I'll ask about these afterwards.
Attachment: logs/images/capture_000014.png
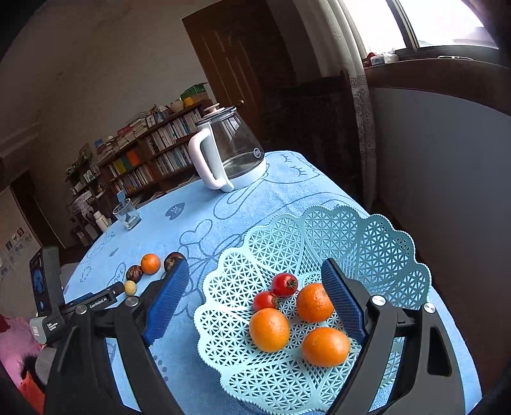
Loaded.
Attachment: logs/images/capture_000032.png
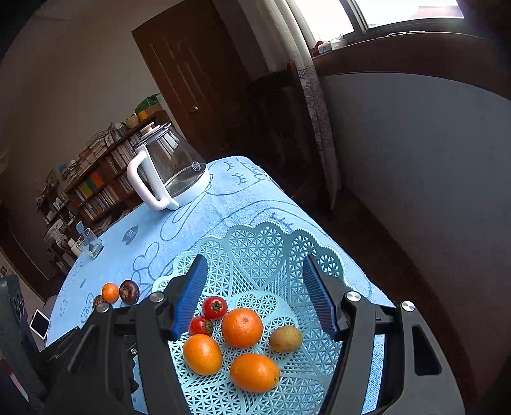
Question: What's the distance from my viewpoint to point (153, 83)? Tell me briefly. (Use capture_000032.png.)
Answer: That's 140 cm.

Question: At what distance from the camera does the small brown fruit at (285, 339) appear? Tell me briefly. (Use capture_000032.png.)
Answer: The depth is 13 cm.

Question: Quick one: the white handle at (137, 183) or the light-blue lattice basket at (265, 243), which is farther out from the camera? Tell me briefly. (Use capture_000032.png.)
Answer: That would be the white handle.

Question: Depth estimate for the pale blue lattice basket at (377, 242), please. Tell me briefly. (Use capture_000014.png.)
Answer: Roughly 18 cm.

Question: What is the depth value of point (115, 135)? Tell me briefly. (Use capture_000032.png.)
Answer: 145 cm from the camera.

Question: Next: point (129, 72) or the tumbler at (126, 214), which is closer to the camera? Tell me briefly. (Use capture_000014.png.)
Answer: The tumbler at (126, 214).

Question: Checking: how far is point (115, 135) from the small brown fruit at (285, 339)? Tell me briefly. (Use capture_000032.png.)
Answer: Somewhere around 205 cm.

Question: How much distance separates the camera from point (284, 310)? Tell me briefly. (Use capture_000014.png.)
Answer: Roughly 19 cm.

